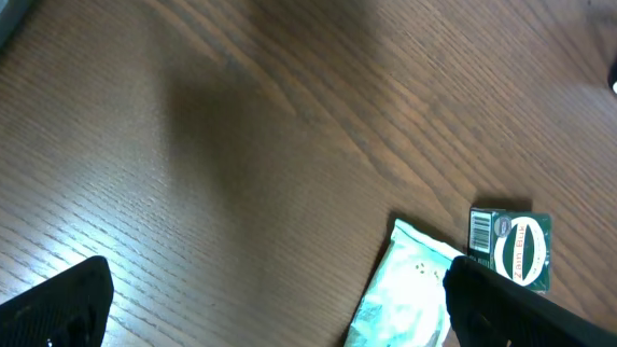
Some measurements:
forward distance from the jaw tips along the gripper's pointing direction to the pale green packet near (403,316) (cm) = 9.6
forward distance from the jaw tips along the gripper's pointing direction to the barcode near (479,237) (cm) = 15.1
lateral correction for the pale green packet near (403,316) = right
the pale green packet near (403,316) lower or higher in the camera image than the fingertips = lower
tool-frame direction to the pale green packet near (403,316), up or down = down
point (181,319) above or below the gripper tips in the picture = below
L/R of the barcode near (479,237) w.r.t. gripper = right
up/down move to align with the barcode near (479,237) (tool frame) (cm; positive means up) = -11.1
